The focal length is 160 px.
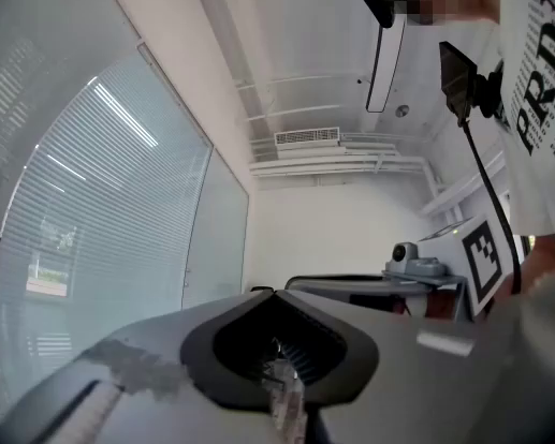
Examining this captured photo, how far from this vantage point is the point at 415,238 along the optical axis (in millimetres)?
2310

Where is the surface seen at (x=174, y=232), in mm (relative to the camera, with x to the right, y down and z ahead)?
(-699, 81, 986)

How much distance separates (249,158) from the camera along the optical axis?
2446mm

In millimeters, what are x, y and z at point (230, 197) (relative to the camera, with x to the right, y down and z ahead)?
(-564, -285, 1861)

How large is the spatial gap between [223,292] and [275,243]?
1069 mm

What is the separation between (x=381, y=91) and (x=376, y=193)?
182.4 centimetres

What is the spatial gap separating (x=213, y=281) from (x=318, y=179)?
2304 millimetres

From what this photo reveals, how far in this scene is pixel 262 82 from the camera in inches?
62.62

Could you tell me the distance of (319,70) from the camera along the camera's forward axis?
144.6cm

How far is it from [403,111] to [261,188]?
247.0 cm

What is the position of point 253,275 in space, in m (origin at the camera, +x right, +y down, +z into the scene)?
(-0.345, 0.797, 2.358)

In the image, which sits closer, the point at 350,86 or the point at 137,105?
the point at 137,105

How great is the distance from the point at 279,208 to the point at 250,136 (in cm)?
129.6

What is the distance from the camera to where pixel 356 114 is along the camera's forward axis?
199.4 centimetres

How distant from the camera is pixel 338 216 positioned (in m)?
2.54

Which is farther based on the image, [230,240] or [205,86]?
[230,240]

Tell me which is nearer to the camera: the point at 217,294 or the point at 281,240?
the point at 217,294

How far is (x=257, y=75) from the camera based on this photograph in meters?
1.51

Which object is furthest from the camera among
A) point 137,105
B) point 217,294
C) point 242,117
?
point 242,117

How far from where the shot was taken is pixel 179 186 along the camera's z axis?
3.348ft

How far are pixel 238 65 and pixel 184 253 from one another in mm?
2143

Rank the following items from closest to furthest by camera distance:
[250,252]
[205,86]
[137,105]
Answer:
[137,105] → [205,86] → [250,252]

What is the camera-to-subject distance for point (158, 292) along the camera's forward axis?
2.693ft
